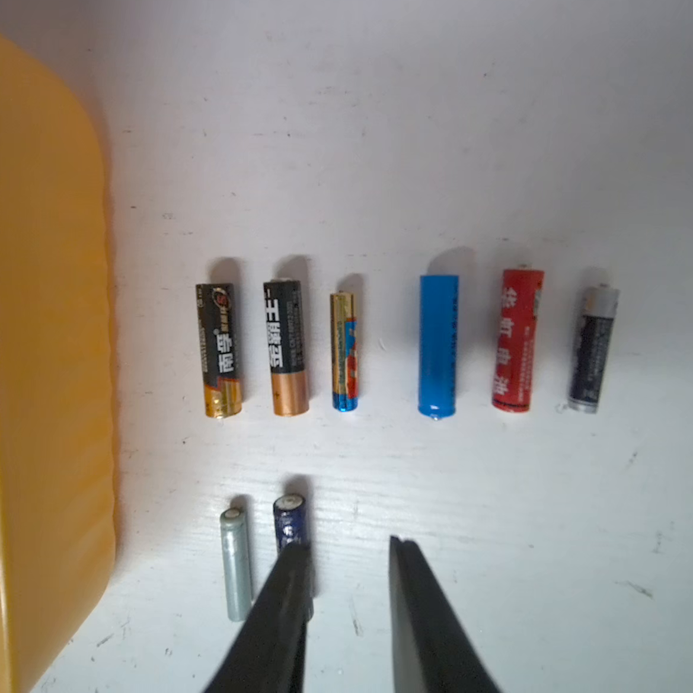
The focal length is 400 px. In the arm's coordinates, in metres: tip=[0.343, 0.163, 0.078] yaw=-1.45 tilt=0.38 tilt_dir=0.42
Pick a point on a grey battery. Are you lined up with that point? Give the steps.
Grey battery: at (599, 313)
Spot straight below the gripper: (363, 452)
Error right in the image ≈ 0.081 m
Error up in the image ≈ 0.054 m
Image right, in the arm's axes = (cos(yaw), sin(yaw)) = (cos(-1.45), sin(-1.45)) = (0.121, -0.993)
Image up, in the arm's axes = (-sin(yaw), cos(yaw)) = (0.993, 0.121)
Move = error right × image right + error up × image up = 0.081 × (0.121, -0.993) + 0.054 × (0.993, 0.121) = (0.063, -0.074) m
New position = tip + move = (0.343, 0.163) + (0.063, -0.074) = (0.406, 0.089) m
Distance to move = √(0.063² + (-0.074)²) = 0.097 m
Lined up (within 0.02 m)? 0.097 ≥ 0.02, so no
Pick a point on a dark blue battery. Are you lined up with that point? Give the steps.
Dark blue battery: at (436, 286)
Spot straight below the gripper: (363, 452)
Error right in the image ≈ 0.025 m
Error up in the image ≈ 0.062 m
Image right, in the arm's axes = (cos(yaw), sin(yaw)) = (cos(-1.45), sin(-1.45)) = (0.121, -0.993)
Image up, in the arm's axes = (-sin(yaw), cos(yaw)) = (0.993, 0.121)
Move = error right × image right + error up × image up = 0.025 × (0.121, -0.993) + 0.062 × (0.993, 0.121) = (0.065, -0.017) m
New position = tip + move = (0.343, 0.163) + (0.065, -0.017) = (0.408, 0.146) m
Distance to move = √(0.065² + (-0.017)²) = 0.067 m
Lined up (within 0.02 m)? 0.067 ≥ 0.02, so no
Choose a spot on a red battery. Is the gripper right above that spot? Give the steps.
Red battery: at (523, 281)
Spot straight below the gripper: (363, 452)
Error right in the image ≈ 0.054 m
Error up in the image ≈ 0.064 m
Image right, in the arm's axes = (cos(yaw), sin(yaw)) = (cos(-1.45), sin(-1.45)) = (0.121, -0.993)
Image up, in the arm's axes = (-sin(yaw), cos(yaw)) = (0.993, 0.121)
Move = error right × image right + error up × image up = 0.054 × (0.121, -0.993) + 0.064 × (0.993, 0.121) = (0.070, -0.046) m
New position = tip + move = (0.343, 0.163) + (0.070, -0.046) = (0.413, 0.117) m
Distance to move = √(0.070² + (-0.046)²) = 0.084 m
Lined up (within 0.02 m)? 0.084 ≥ 0.02, so no
